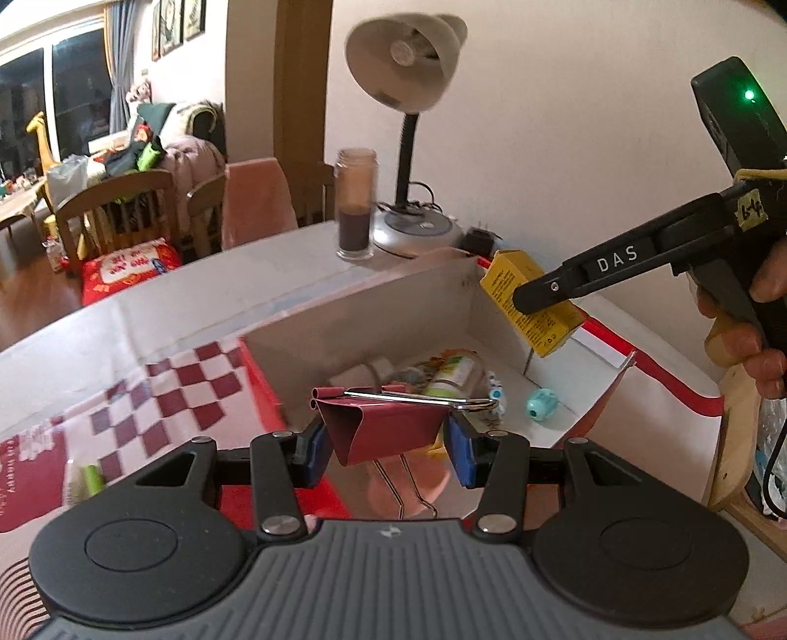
Before the grasp: does the small bottle at <356, 165> fit within a 3 centimetres grip aperture? Return a boolean. -> false
how far the yellow carton at <547, 327> from the desk lamp at <403, 58>
(Unit: cm) Round it. Say it as you would aloud. -> thirty-eight centimetres
